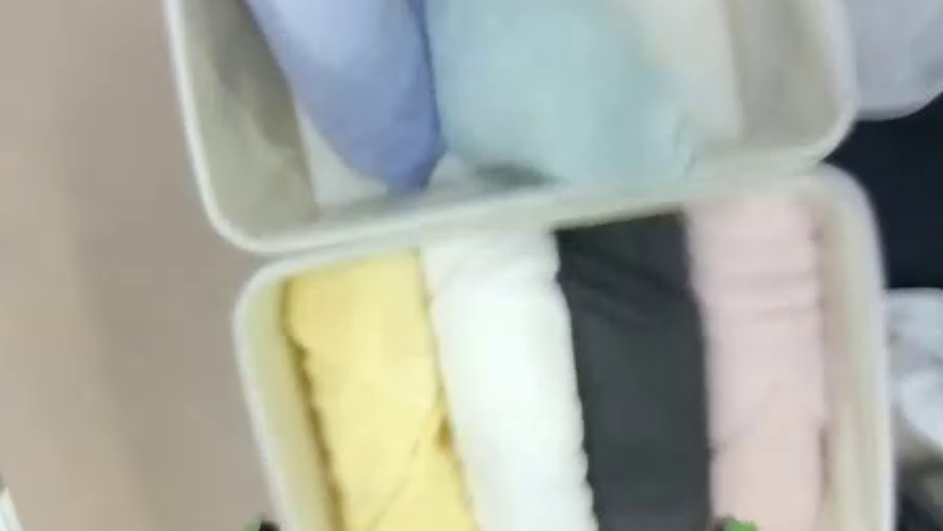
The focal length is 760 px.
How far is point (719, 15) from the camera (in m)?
0.402
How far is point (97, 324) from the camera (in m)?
0.476
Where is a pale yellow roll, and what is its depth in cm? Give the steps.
Pixel: (358, 322)
Edges: (328, 462), (447, 435)
Span in pixels = √((447 - 328)² + (462 - 435)²) = 122 px
Real span ≈ 6.4 cm
Distance from the camera = focal length · real span / span in pixels = 760 · 6.4 / 122 = 39.9 cm
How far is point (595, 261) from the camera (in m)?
0.372
